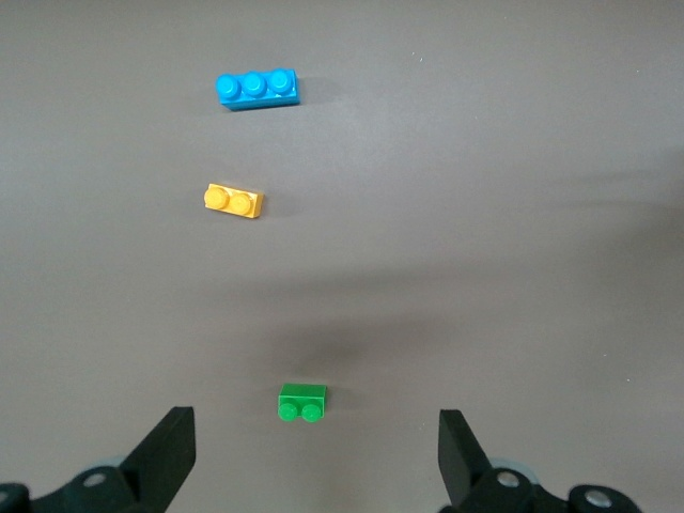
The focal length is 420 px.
[INFO] fingertips → the small orange-yellow plastic two-stud block: 0.398 metres
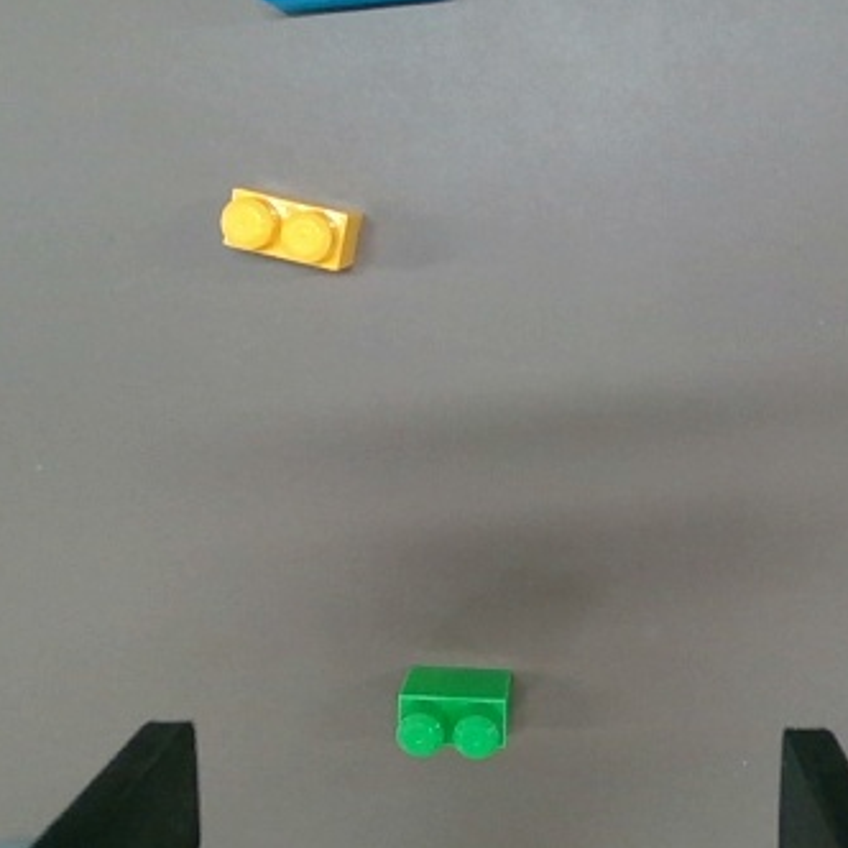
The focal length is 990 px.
[INFO] fingertips → the small orange-yellow plastic two-stud block: 0.391 metres
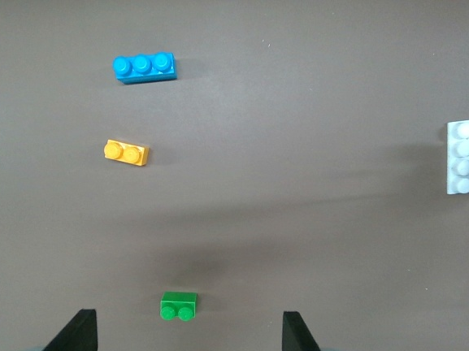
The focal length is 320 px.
[INFO] fingertips → the green brick: 0.422 metres
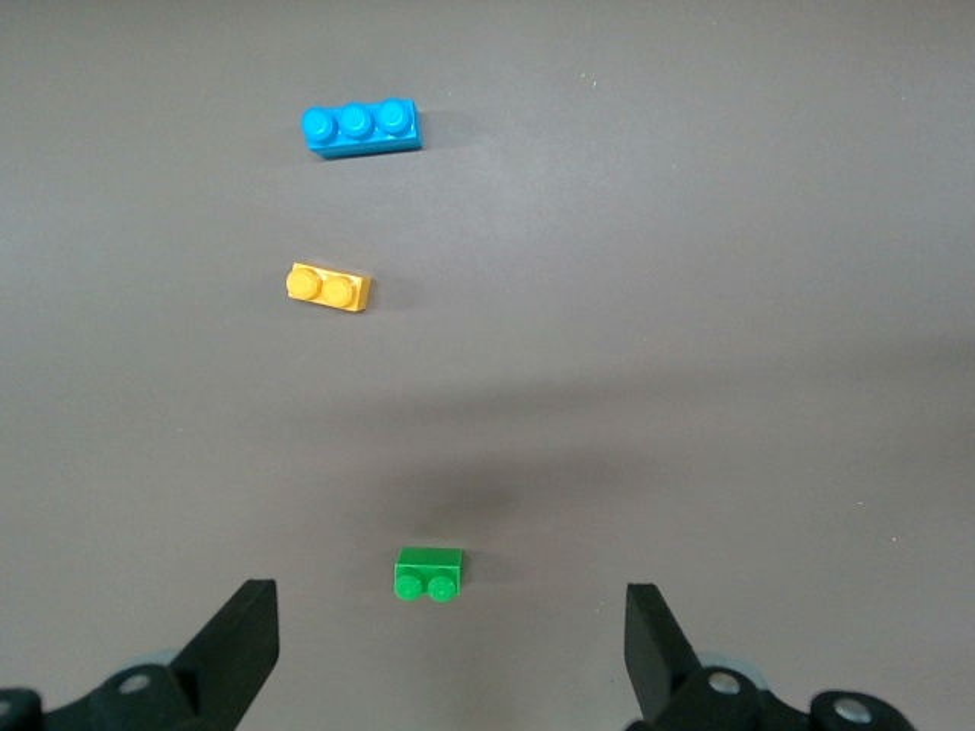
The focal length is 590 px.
[INFO] fingertips → the small orange-yellow plastic two-stud block: 0.392 metres
